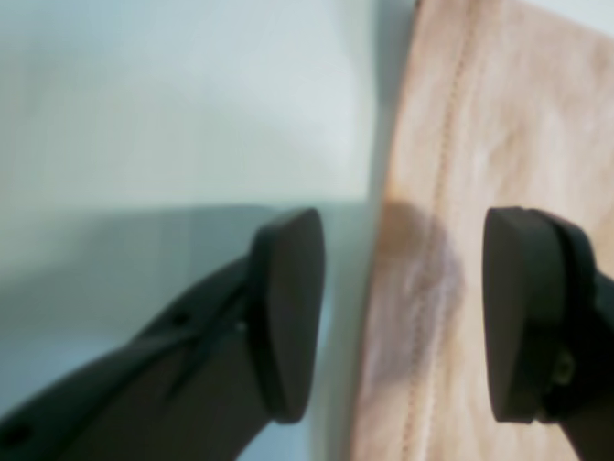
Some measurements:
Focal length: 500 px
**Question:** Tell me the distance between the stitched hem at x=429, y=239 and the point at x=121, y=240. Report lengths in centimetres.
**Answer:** 7.1cm

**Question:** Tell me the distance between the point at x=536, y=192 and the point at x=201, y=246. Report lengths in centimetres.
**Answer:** 8.7cm

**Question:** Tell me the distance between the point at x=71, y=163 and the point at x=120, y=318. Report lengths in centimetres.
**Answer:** 3.6cm

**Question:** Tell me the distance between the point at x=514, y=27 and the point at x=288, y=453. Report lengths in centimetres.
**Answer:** 12.5cm

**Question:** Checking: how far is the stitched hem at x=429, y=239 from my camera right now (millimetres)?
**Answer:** 124mm

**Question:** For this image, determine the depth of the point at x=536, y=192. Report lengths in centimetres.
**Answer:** 12.7cm

